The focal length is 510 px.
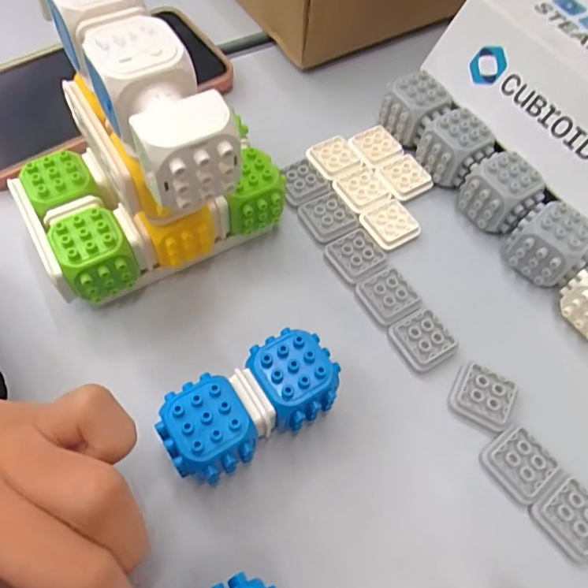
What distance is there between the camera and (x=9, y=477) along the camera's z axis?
0.472ft

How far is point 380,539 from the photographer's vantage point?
211 mm

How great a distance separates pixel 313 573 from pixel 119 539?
3.83 inches

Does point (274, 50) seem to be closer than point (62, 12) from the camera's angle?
No

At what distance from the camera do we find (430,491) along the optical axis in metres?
0.221

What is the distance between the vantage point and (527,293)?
0.278 meters

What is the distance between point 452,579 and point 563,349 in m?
0.128

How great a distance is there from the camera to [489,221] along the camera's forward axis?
0.927 feet

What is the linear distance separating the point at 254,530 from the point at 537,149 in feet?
0.797

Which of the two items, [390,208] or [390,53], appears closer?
[390,208]

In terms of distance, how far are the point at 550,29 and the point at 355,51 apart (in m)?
0.129

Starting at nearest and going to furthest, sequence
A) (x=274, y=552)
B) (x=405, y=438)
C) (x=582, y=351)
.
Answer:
1. (x=274, y=552)
2. (x=405, y=438)
3. (x=582, y=351)

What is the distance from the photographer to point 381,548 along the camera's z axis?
21.0 cm

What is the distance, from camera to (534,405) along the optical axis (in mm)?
250

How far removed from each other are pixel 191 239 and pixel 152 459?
0.101 metres

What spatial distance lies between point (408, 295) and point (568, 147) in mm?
118

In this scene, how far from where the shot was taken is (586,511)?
0.709 ft

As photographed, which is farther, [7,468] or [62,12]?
[62,12]

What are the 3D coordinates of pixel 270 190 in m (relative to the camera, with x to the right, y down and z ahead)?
(-0.011, -0.051, 0.251)

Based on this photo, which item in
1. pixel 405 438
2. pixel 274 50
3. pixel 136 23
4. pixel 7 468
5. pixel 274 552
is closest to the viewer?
pixel 7 468

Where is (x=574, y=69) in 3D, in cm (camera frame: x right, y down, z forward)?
(15.1, -12.0, 27.4)

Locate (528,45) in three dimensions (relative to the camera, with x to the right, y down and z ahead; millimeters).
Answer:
(131, -138, 285)

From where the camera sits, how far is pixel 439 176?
0.300m
